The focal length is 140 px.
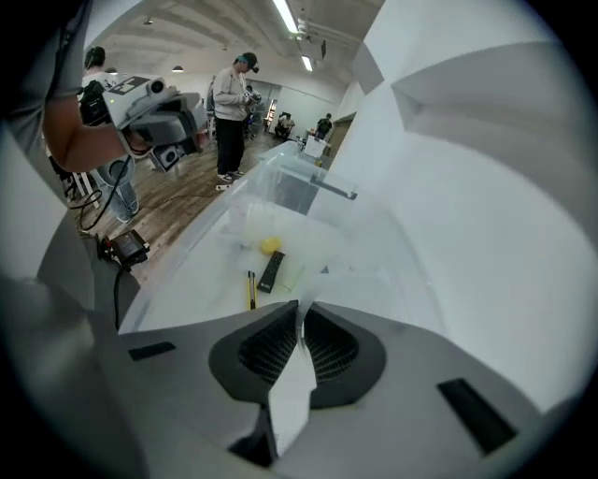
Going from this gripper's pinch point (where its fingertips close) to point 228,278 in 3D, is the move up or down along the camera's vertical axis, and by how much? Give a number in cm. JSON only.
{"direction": "down", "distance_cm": 7.5}

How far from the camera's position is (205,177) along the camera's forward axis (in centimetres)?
194.6

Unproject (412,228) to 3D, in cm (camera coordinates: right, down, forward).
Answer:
(32.6, -1.9, 35.3)

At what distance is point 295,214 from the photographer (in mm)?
680

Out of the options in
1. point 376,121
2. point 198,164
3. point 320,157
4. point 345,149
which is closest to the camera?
point 376,121

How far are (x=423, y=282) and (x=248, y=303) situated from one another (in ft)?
1.469

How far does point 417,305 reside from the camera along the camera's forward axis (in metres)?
0.257

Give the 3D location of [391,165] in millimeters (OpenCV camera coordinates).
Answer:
(402, -310, 529)

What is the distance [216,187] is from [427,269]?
92.66 inches

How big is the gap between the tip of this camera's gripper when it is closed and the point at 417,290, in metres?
0.338

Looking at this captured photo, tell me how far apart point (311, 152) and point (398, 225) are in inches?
61.13

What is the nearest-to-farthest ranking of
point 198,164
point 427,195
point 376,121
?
point 427,195
point 376,121
point 198,164

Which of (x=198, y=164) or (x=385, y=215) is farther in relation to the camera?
(x=198, y=164)

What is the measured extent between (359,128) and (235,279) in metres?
0.935

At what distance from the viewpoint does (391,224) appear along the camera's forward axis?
433 millimetres

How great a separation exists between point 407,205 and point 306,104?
572.3 cm

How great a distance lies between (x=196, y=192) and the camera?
5.451 feet

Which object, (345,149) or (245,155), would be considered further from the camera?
(245,155)

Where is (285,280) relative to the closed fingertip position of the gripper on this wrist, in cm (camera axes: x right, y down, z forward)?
(-4.3, 9.1, 33.4)

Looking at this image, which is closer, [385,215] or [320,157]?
[385,215]

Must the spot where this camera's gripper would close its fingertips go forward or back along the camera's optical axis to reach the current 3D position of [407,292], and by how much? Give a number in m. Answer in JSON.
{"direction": "forward", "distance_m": 0.183}

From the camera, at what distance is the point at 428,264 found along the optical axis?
0.270 metres

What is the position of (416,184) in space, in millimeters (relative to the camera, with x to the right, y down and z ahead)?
(371, -162, 370)

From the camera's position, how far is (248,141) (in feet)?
12.360

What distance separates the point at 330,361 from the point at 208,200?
2.056 m

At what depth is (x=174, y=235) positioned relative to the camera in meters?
1.159

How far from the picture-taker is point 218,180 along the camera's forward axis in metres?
2.006
